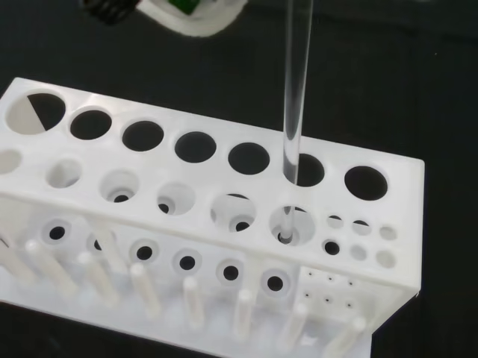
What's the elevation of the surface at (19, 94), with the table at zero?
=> It's 3.3 inches up.
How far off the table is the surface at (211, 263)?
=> It's 0.0 inches up.
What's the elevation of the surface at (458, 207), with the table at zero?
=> It's 0.0 inches up.
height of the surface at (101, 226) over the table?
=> Its height is 2.7 inches.
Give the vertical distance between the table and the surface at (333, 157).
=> It's 3.4 inches up.
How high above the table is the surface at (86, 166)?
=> Its height is 3.4 inches.
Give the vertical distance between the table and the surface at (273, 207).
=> It's 3.4 inches up.
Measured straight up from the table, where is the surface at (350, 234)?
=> It's 3.4 inches up.
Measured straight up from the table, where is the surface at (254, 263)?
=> Its height is 2.7 inches.
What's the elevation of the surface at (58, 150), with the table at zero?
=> It's 3.4 inches up.
